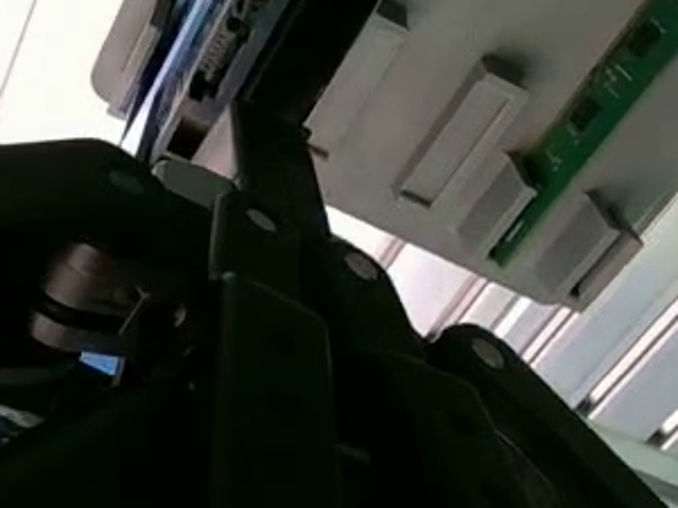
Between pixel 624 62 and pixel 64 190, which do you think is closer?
pixel 64 190

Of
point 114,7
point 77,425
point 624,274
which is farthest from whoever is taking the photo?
point 624,274

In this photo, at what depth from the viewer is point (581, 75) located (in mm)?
322

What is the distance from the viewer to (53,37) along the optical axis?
1.002ft

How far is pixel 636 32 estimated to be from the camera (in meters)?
0.309

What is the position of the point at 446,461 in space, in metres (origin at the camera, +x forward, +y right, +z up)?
(0.089, 0.010, -0.020)

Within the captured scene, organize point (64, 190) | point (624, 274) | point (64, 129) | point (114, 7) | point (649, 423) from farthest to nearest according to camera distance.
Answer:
point (649, 423) → point (624, 274) → point (64, 129) → point (114, 7) → point (64, 190)

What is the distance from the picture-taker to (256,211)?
126 mm

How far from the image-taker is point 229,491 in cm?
7.2

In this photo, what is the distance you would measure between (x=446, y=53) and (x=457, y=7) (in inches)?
0.62

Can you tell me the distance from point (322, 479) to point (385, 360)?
0.026m

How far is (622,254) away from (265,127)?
213 millimetres

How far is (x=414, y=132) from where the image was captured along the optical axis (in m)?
0.328

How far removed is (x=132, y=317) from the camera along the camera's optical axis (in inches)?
4.29

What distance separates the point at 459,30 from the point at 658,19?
0.061 m

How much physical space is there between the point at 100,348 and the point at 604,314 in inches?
12.29

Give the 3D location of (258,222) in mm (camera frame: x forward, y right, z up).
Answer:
(123, -11, 4)

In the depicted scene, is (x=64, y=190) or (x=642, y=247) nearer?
(x=64, y=190)

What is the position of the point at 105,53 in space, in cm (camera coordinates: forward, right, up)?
(30.5, -8.2, 7.1)

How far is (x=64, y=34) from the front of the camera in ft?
1.002

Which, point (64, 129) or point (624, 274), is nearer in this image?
point (64, 129)

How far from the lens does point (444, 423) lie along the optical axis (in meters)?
0.095

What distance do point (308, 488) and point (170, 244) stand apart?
4.3cm
